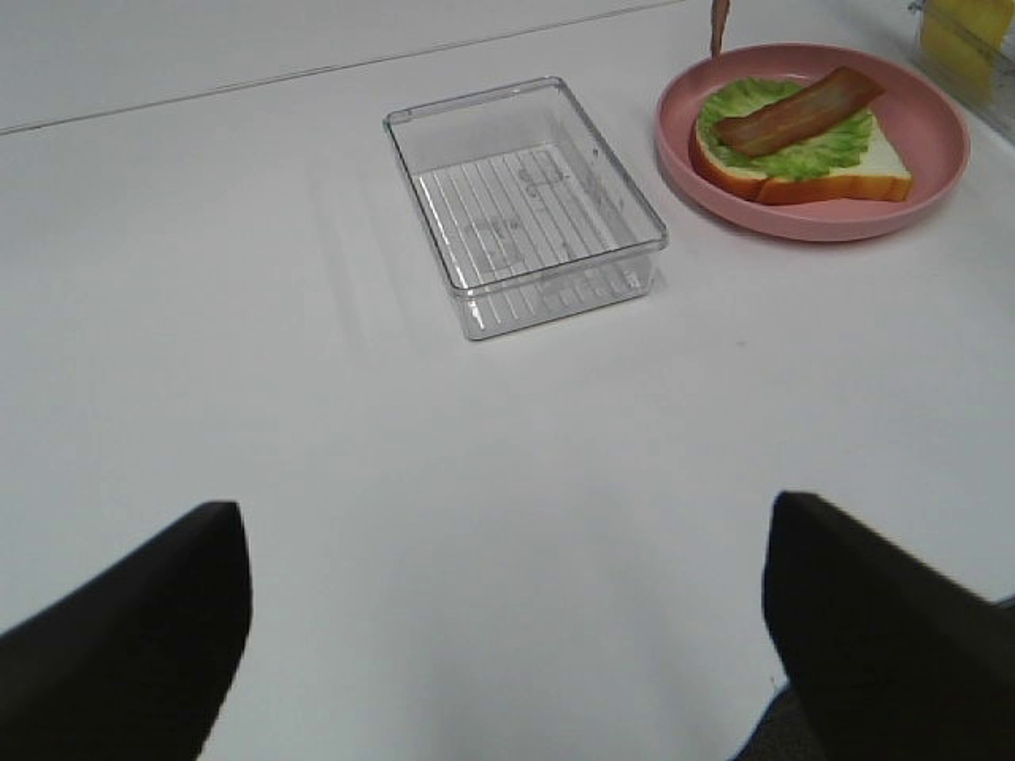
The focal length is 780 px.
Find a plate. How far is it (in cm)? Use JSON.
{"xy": [922, 122], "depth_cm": 56.5}
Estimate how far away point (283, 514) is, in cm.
40.0
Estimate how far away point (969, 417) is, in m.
0.423
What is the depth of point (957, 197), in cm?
54.0
